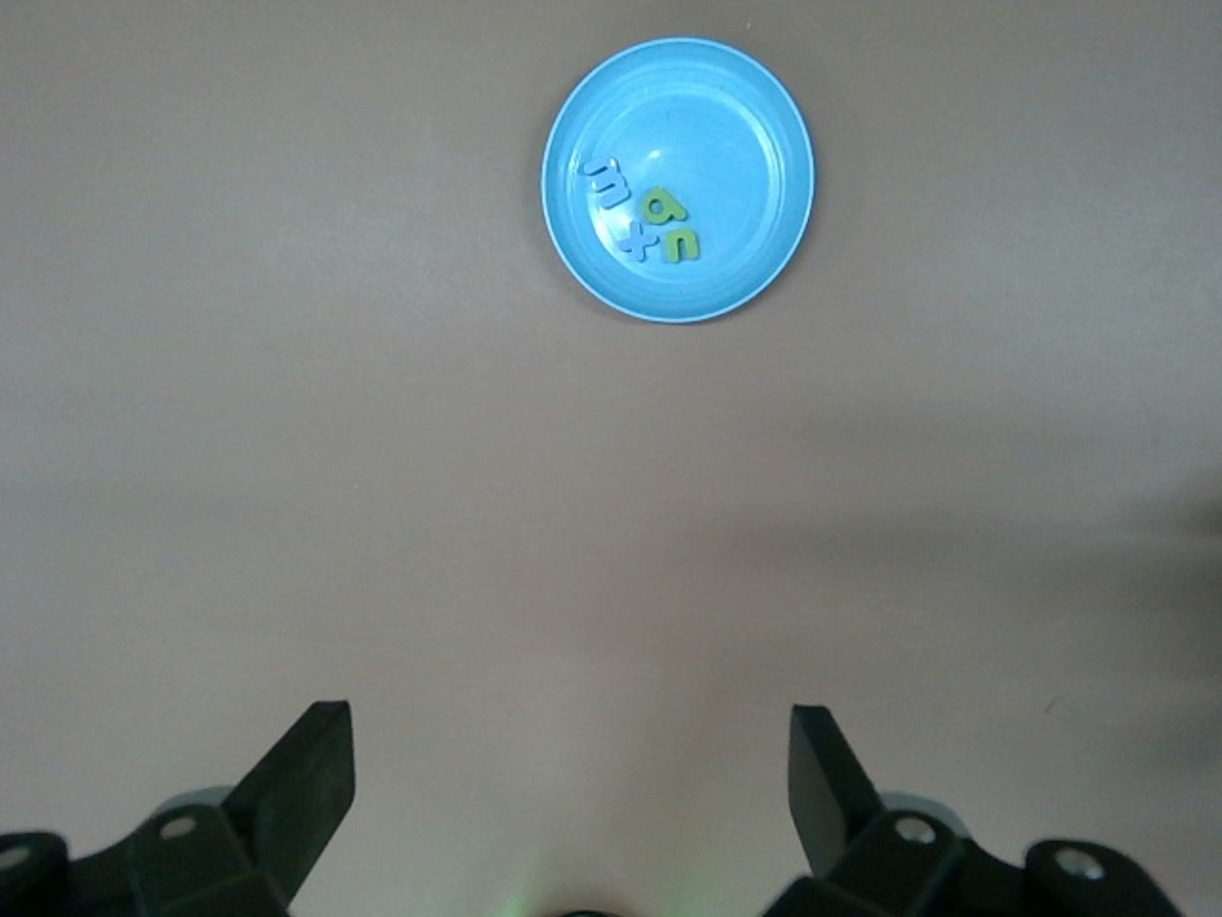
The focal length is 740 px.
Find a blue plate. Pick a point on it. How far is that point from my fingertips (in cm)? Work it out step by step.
Where the fingertips would meet: at (570, 746), depth ≈ 16.4 cm
Blue plate: at (676, 157), depth ≈ 55.6 cm
Forward = object depth - fingertip depth = 55.6 - 16.4 = 39.2 cm
Right of the fingertips ≈ 5.5 cm
Down from the fingertips ≈ -29.5 cm
Straight-line distance = sqrt(forward^2 + right^2 + down^2) = sqrt(39.2^2 + 5.5^2 + (-29.5)^2) = 49.4 cm
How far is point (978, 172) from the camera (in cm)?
54.9
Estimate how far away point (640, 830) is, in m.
0.672
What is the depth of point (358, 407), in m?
0.613
